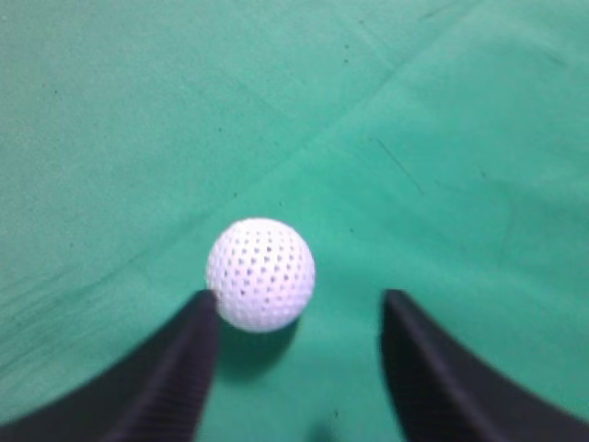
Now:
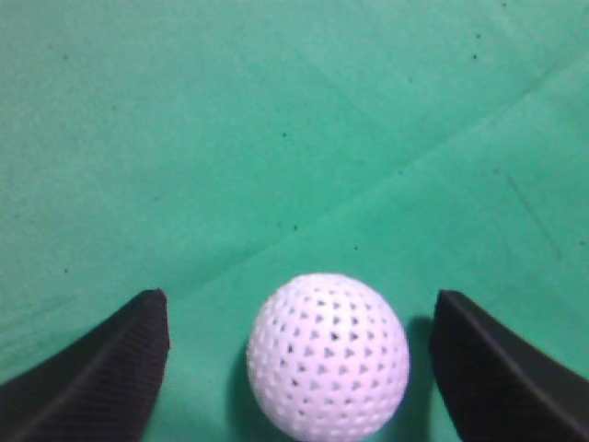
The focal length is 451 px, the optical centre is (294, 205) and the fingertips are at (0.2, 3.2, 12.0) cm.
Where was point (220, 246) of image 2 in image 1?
[182, 214]
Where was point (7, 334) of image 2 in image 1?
[32, 297]
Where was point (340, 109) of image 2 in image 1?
[257, 107]
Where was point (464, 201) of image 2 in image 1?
[351, 162]
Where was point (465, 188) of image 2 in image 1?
[351, 153]
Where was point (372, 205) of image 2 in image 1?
[288, 173]
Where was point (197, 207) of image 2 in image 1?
[162, 188]
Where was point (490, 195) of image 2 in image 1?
[369, 156]
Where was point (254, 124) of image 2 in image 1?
[197, 125]
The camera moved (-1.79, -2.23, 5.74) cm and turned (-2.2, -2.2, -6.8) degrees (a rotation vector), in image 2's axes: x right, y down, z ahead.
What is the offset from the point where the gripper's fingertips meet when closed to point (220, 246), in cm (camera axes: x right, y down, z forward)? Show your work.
Same point in image 1: (182, 214)
Lens distortion: small
Corrected for the turn = (182, 214) rotated by (2.2, 2.2, 6.8) degrees = (201, 185)
Disparity in y = 185 - 246 = -61 px
Pixels from centre = 185 - 205 = -20 px
Depth = (focal length * move down - pixels from centre * move ahead) / disparity = (451 * (-2.23) - (-20) * 5.74) / (-61) = (-1005.73 - (-114.8)) / (-61) = -890.93 / (-61) = 14.6 cm
Right of the camera = (x - centre x) * depth / focal length = (220 - 294) * 14.6 / 451 = -2.4 cm
Down from the camera = (y - centre y) * depth / focal length = (246 - 205) * 14.6 / 451 = 1.3 cm
From the fingertips = (right, down, depth) - fingertips = (-2.4, 1.3, 14.6) - (0.2, 3.2, 12.0) = (-2.6, -1.9, 2.6) cm
Would the fingertips close on that exact spot? no
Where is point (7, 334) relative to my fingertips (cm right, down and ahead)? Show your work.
Same point in image 1: (32, 297)
Lens distortion: small
Corrected for the turn = (32, 297) rotated by (2.2, 2.2, 6.8) degrees = (48, 248)
Disparity in y = 248 - 334 = -86 px
Pixels from centre = 248 - 205 = 43 px
Depth = (focal length * move down - pixels from centre * move ahead) / disparity = (451 * (-2.23) - 43 * 5.74) / (-86) = (-1005.73 - 246.82) / (-86) = -1252.55 / (-86) = 14.6 cm
Right of the camera: about -9.1 cm
Down from the camera: about 4.2 cm
From the fingertips = (right, down, depth) - fingertips = (-9.1, 4.2, 14.6) - (0.2, 3.2, 12.0) = (-9.3, 1.0, 2.6) cm
Would the fingertips close on that exact spot? no
